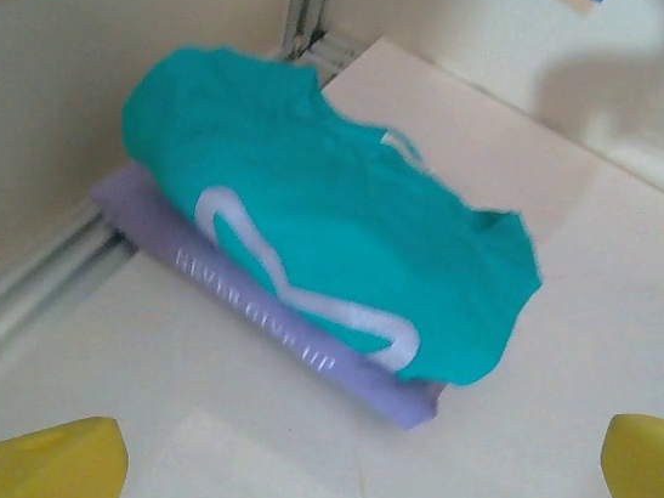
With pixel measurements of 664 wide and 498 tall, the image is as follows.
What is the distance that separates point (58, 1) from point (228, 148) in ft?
0.393

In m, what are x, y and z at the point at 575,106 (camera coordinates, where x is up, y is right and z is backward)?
(0.150, 0.257, -0.493)

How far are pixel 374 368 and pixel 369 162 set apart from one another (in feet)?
0.398

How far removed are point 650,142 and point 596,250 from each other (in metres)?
0.160

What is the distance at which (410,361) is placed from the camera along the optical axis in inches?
8.98

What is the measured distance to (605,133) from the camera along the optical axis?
49.6 cm

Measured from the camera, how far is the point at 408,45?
0.534 m

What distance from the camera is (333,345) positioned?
0.851 feet

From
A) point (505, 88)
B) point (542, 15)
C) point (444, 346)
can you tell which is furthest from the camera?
point (505, 88)

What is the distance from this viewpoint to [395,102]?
1.560ft

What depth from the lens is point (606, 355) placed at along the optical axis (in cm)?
34.9

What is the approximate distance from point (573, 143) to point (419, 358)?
0.397 meters

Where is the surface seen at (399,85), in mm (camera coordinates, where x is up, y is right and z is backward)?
(168, 71, -494)

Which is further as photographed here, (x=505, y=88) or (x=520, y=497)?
(x=505, y=88)

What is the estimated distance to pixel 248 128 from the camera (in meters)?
0.272

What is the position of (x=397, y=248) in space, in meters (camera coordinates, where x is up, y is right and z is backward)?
(0.000, 0.033, -0.236)

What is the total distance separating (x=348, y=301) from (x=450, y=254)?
0.059 meters

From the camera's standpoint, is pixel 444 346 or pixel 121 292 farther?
pixel 121 292

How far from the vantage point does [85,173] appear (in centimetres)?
34.6

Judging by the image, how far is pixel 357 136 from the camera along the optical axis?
305 millimetres

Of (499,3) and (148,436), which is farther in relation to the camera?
(499,3)

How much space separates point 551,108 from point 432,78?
132 millimetres

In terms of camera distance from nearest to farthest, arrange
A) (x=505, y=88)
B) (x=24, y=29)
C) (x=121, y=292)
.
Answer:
(x=24, y=29) → (x=121, y=292) → (x=505, y=88)
